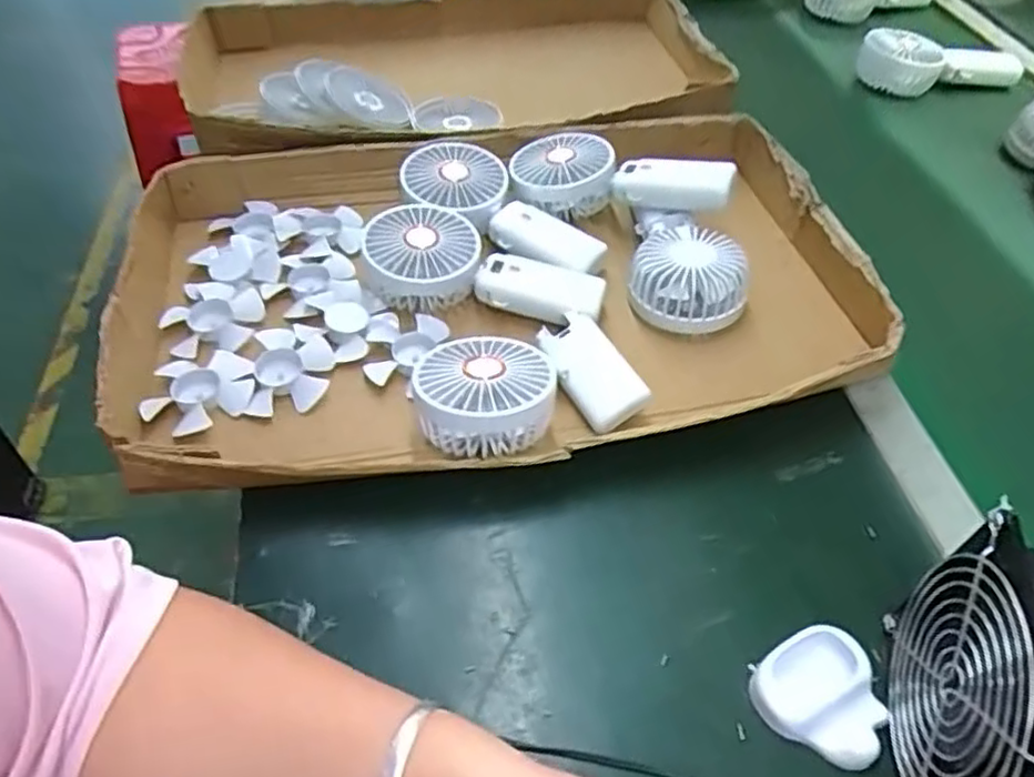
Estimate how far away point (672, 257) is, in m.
0.533
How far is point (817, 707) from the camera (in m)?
0.355
